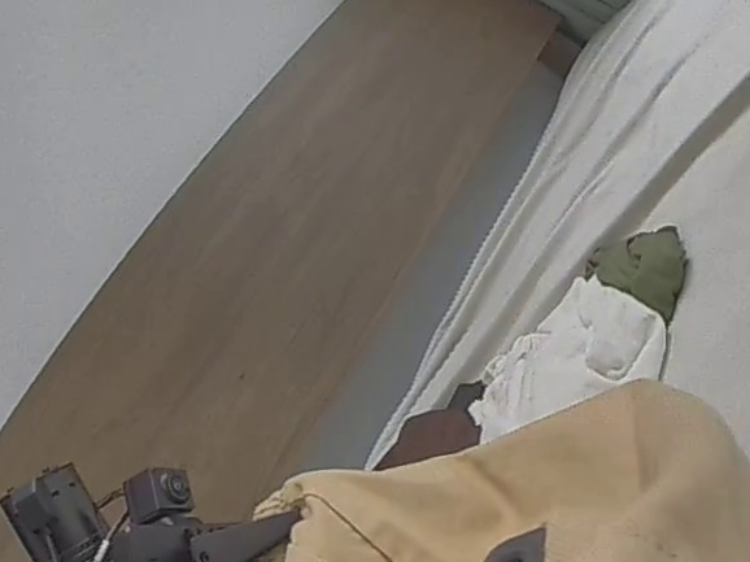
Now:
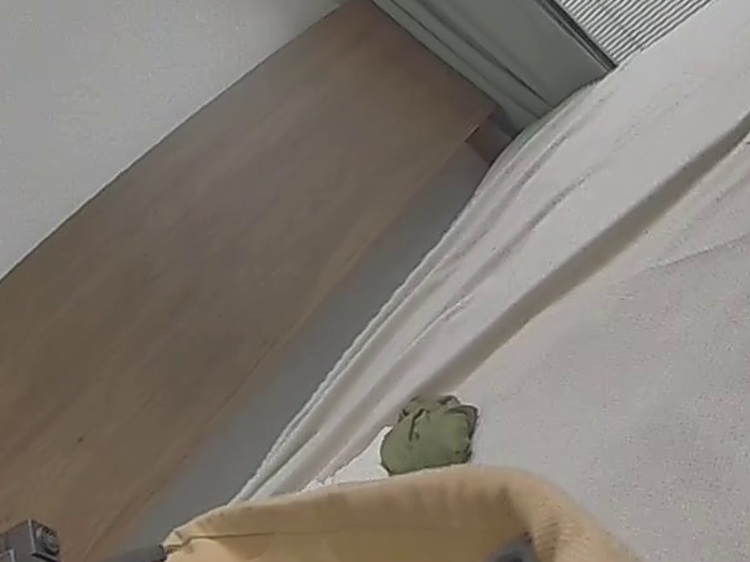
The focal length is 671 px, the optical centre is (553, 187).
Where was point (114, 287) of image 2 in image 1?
[248, 230]
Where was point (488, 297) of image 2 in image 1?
[633, 161]
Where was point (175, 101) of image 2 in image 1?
[264, 54]
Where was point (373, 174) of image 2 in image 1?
[463, 93]
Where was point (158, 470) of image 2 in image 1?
[321, 392]
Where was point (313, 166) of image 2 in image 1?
[407, 94]
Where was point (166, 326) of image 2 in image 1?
[303, 258]
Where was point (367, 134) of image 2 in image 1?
[451, 57]
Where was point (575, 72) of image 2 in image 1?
out of view
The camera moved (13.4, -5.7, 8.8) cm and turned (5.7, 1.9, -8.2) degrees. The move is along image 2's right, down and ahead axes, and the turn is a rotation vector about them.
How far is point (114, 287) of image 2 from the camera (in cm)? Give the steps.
Same point in image 1: (248, 230)
Lens distortion: too large to triangulate
Depth ≈ 91.6 cm
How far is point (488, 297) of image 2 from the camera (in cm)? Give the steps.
Same point in image 1: (633, 161)
Lens distortion: small
Corrected for the turn = (633, 161) rotated by (-5.7, -1.9, 8.2) degrees = (609, 238)
Disparity in x = 609 − 488 = 121 px
Pixels from centre = 609 − 553 = 56 px
Depth = (focal length × move right − pixels from centre × move ahead) / disparity = (671 × 13.4 − 56 × 8.8) / 121 = (8991.4 − 492.8) / 121 = 8498.6 / 121 = 70.2 cm
